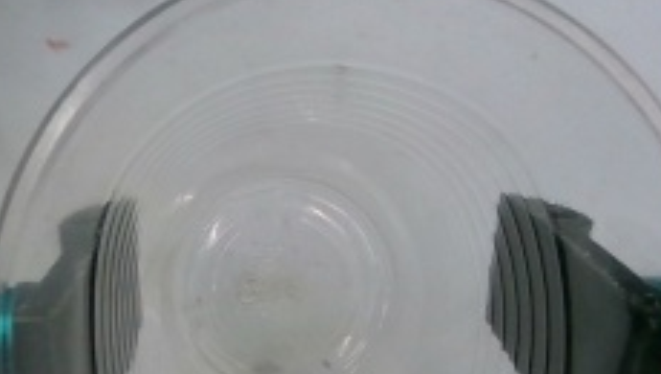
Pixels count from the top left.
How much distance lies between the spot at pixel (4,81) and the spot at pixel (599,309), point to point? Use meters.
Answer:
About 0.280 m.
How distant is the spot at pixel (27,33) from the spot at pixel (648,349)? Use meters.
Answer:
About 0.305 m.
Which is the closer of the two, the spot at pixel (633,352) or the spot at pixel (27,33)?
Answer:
The spot at pixel (633,352).
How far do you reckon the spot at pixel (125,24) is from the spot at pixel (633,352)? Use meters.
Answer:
About 0.285 m.
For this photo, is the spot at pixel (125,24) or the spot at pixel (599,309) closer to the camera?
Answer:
The spot at pixel (599,309).
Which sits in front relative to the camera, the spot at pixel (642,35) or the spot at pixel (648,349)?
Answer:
The spot at pixel (648,349).
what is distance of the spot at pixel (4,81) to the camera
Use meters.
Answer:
About 0.278 m.
